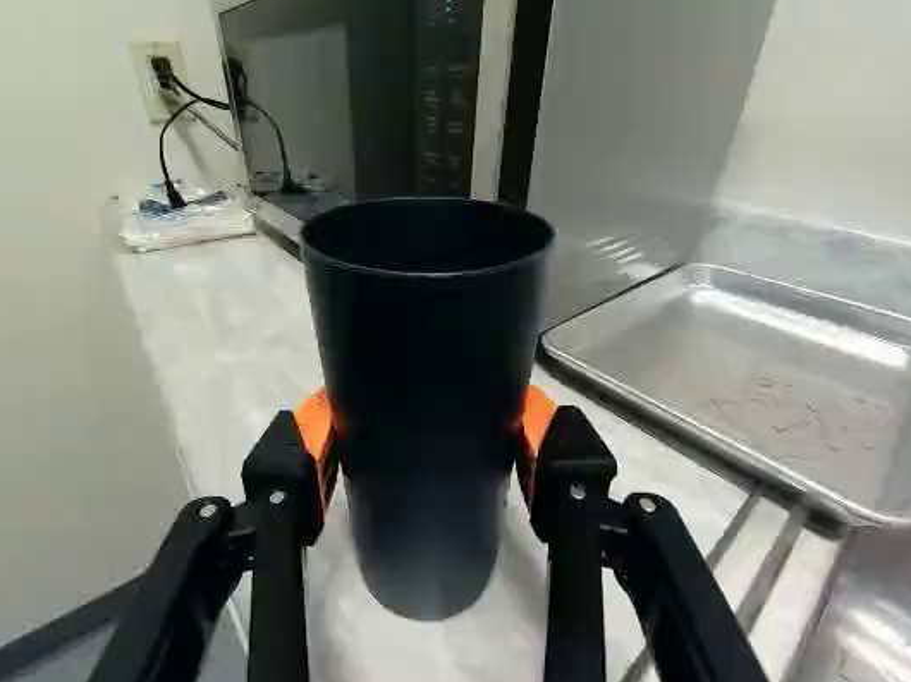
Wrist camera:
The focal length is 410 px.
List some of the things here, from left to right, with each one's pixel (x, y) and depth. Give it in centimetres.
1. clear plastic bag: [146, 225], 58.6 cm
2. wall power outlet: [158, 109], 64.7 cm
3. black power plug: [162, 67], 63.0 cm

